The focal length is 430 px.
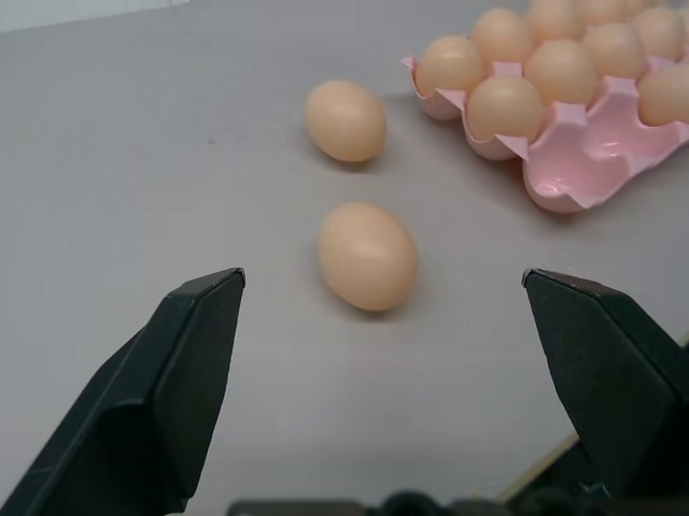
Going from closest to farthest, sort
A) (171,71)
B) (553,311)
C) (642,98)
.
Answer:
(553,311)
(642,98)
(171,71)

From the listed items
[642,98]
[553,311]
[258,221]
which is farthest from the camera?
[642,98]

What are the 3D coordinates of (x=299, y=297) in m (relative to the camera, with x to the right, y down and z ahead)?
(-0.019, 0.016, 0.180)

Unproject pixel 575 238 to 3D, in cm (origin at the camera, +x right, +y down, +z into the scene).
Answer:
(11.7, -1.1, 21.5)

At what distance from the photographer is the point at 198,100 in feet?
0.835

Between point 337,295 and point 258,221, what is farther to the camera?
point 258,221

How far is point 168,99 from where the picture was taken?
25.2cm

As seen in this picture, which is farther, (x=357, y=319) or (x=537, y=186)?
(x=537, y=186)

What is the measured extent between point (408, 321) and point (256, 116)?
0.507 ft

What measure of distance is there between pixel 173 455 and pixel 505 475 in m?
0.126

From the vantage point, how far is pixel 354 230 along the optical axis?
0.529ft

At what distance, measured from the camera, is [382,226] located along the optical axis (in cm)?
16.5

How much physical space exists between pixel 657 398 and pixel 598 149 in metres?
0.225

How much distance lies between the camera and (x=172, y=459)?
6.3 centimetres

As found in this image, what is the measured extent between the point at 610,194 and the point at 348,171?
131mm

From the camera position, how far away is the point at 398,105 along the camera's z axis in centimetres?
26.8

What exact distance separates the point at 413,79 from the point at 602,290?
202 mm

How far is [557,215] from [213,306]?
202 millimetres

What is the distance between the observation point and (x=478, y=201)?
225mm

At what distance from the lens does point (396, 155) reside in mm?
241

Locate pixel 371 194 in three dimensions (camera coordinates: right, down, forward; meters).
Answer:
(0.014, -0.034, 0.221)

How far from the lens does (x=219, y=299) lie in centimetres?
8.3
